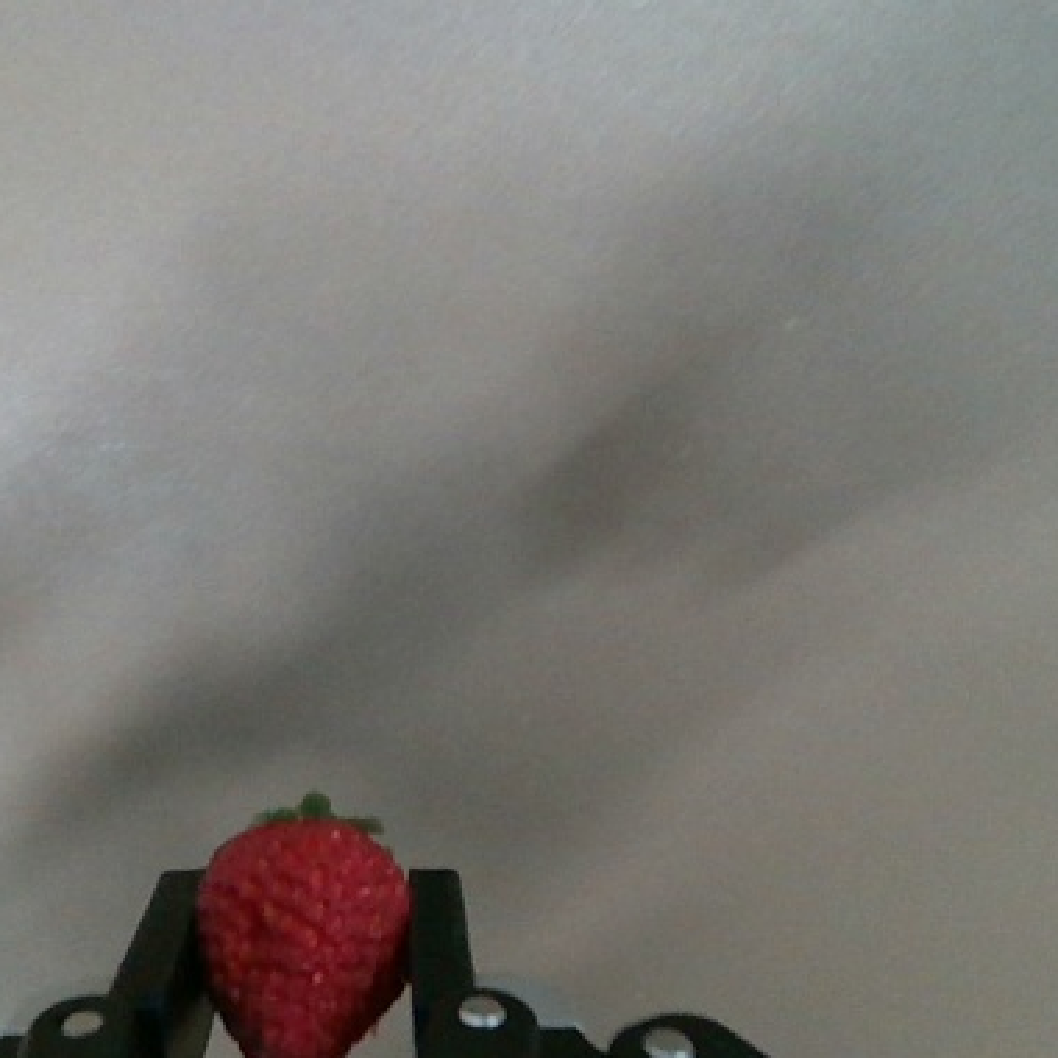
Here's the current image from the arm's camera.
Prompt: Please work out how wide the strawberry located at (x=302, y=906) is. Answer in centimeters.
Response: 2.9cm

